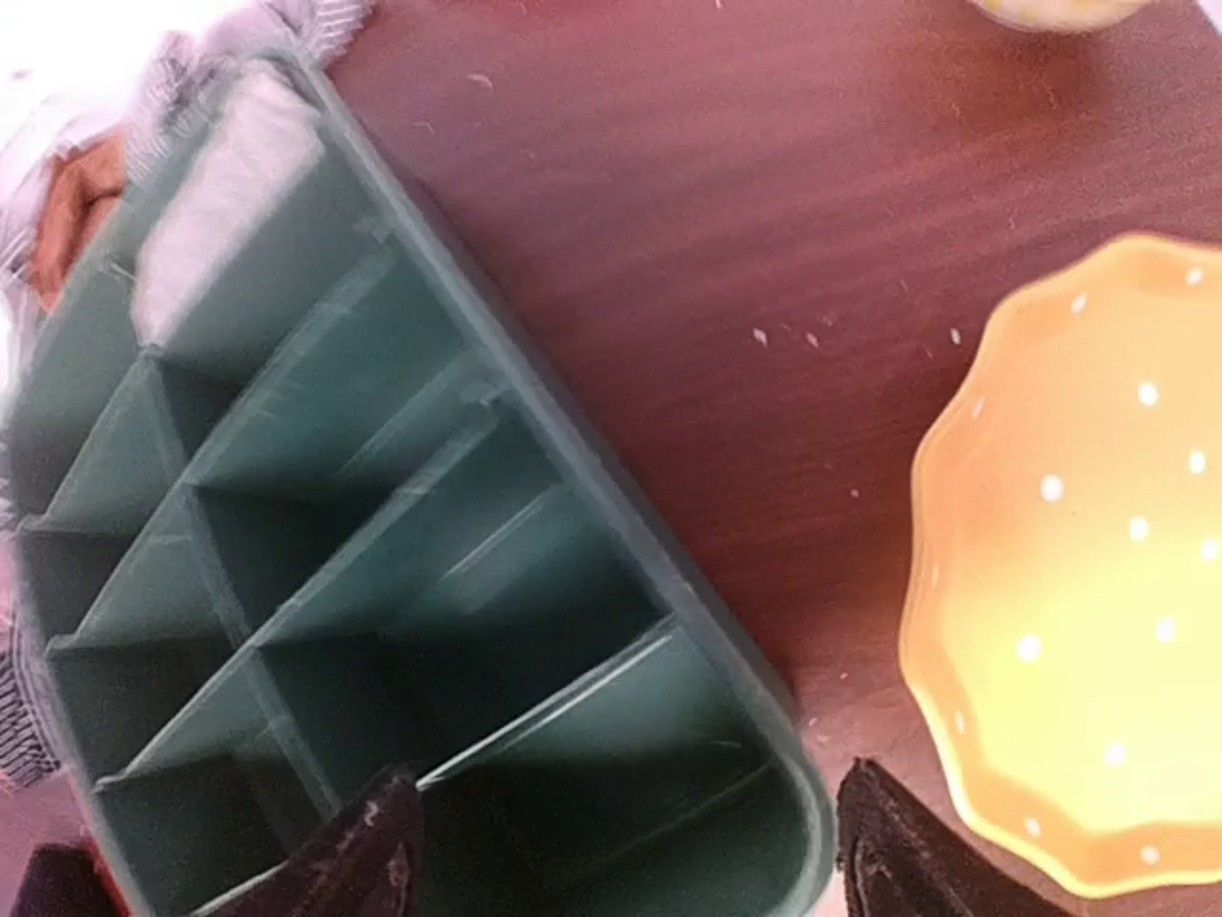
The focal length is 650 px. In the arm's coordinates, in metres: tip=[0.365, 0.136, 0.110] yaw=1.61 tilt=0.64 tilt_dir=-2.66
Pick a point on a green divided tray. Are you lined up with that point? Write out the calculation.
Green divided tray: pixel (350, 434)
Going straight down, the gripper lands at: (730, 684)
Error right in the image ≈ -0.122 m
Error up in the image ≈ 0.082 m
Image right, in the arm's axes = (cos(yaw), sin(yaw)) = (cos(1.61), sin(1.61)) = (-0.039, 0.999)
Image up, in the arm's axes = (-sin(yaw), cos(yaw)) = (-0.999, -0.039)
Move = error right × image right + error up × image up = -0.122 × (-0.039, 0.999) + 0.082 × (-0.999, -0.039) = (-0.077, -0.125) m
New position = tip + move = (0.365, 0.136) + (-0.077, -0.125) = (0.288, 0.011) m
Length of the move = √((-0.077)² + (-0.125)²) = 0.147 m
Lined up (within 0.02 m)? 0.147 ≥ 0.02, so no
